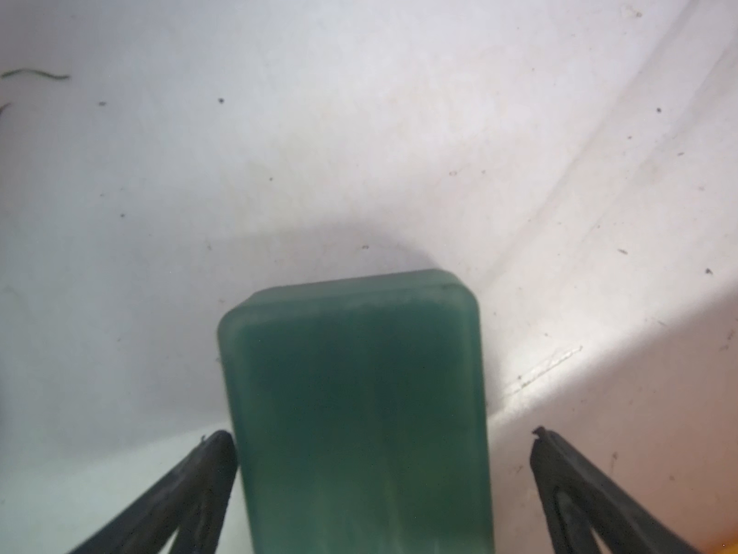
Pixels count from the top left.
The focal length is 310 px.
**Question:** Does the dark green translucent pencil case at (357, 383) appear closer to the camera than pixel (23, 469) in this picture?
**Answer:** Yep.

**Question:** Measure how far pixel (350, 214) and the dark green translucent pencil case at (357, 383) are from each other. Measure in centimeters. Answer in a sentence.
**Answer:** I get 5cm.

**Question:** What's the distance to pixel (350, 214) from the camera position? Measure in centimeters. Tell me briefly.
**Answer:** Looks like 10cm.

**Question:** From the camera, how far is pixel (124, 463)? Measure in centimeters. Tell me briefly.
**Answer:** Around 12cm.

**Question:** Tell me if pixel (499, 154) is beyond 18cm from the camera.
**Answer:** Nope.

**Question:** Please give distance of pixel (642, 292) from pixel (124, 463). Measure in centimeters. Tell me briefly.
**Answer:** About 19cm apart.

